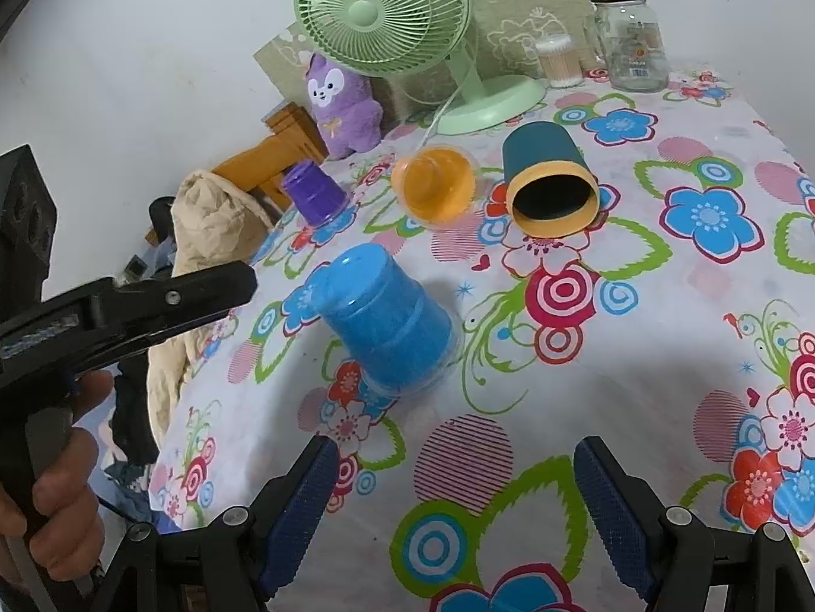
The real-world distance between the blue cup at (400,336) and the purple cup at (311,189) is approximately 31.7 centimeters.
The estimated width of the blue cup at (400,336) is 5.6 centimeters.
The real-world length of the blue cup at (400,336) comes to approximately 9.5 centimeters.
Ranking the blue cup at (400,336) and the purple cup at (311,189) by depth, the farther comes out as the purple cup.
